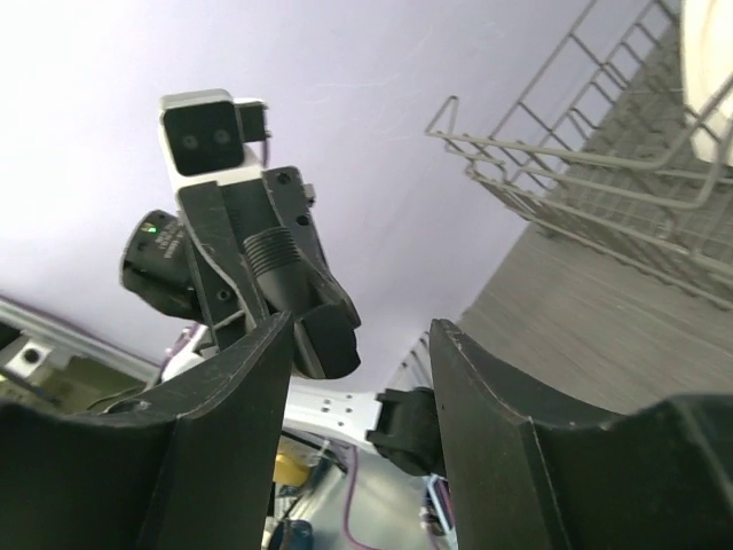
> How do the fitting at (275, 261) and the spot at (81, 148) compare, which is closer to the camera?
fitting at (275, 261)
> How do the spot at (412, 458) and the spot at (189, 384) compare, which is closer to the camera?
spot at (189, 384)
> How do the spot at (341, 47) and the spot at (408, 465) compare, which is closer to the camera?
spot at (408, 465)
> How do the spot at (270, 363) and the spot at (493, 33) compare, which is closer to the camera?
spot at (270, 363)
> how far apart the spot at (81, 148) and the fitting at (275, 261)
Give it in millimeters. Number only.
644
